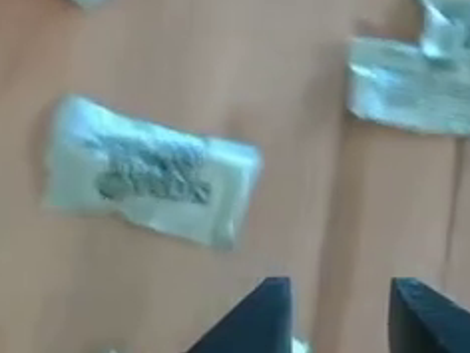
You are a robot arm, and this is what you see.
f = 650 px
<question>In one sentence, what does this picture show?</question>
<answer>It is a blurry view of small pale, shiny packets with dark printing lying on a light brown surface, with dark gripper fingers at the bottom edge.</answer>
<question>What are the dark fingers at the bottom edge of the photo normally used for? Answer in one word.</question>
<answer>Gripping</answer>
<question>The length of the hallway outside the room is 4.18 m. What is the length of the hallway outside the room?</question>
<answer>4.18 m</answer>
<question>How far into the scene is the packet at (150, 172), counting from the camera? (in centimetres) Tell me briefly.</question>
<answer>19.3 cm, roughly.</answer>
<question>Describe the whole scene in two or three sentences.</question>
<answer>Several small, pale greenish-silver packets are scattered on a light brown surface, one on the left and others near the top and bottom edges. The packet on the left has dark printing that is too blurry to read. Two dark gripper fingers reach in from the bottom right.</answer>
